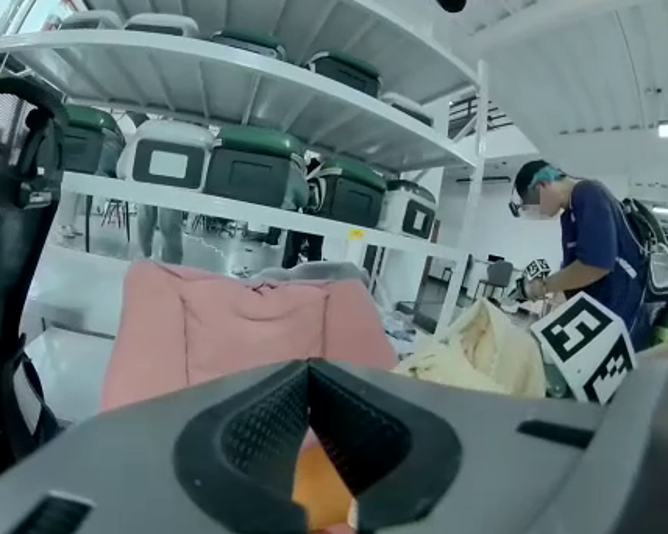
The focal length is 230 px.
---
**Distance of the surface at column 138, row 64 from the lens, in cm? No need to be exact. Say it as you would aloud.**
forty-three centimetres

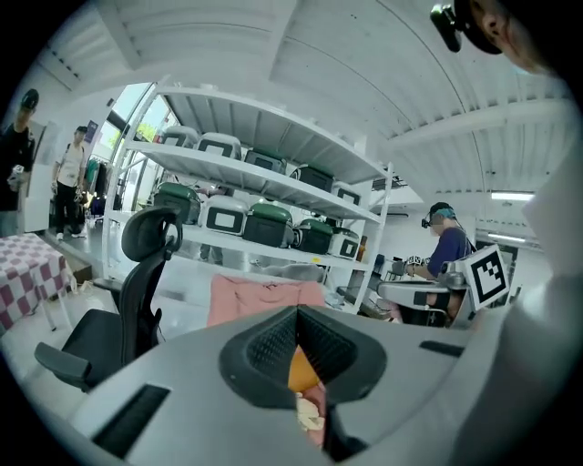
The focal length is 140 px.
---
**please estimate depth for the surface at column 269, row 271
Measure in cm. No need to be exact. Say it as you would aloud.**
one hundred forty-eight centimetres

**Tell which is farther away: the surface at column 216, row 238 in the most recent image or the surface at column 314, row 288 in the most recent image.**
the surface at column 314, row 288 in the most recent image

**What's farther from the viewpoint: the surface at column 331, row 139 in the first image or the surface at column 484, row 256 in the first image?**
the surface at column 484, row 256 in the first image

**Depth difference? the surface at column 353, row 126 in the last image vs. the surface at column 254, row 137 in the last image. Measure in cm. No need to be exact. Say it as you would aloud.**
thirty-nine centimetres

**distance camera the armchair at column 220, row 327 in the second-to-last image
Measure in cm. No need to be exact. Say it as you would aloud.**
forty-six centimetres

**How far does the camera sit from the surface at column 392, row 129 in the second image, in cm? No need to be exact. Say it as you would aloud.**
one hundred thirty-eight centimetres

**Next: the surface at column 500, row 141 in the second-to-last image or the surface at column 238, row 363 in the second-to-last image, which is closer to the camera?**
the surface at column 238, row 363 in the second-to-last image

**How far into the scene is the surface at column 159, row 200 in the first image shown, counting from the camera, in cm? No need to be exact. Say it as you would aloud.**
forty-six centimetres

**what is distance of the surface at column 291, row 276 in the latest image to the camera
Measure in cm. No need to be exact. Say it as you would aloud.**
one hundred forty-four centimetres

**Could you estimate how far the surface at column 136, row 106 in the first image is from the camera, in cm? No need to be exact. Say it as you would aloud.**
seventy-one centimetres

